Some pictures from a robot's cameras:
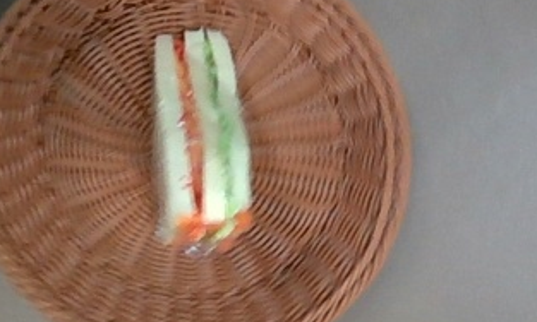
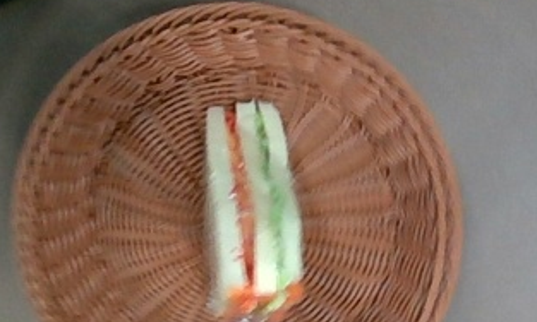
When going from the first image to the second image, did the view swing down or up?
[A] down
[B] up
B
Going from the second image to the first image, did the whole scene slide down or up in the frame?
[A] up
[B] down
A
